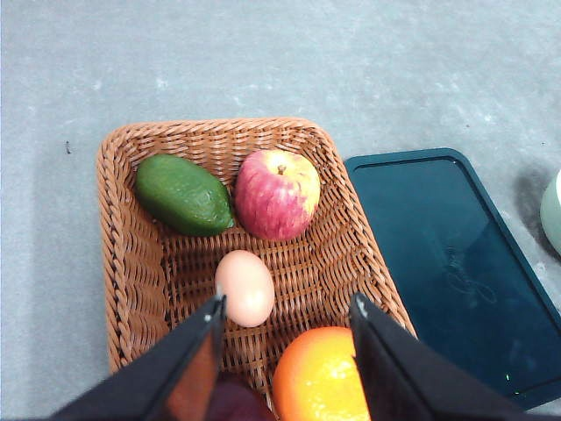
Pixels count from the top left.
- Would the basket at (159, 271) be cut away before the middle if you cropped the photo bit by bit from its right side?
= no
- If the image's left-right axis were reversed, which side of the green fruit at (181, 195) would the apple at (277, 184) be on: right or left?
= left
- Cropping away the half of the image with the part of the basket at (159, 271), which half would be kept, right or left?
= right
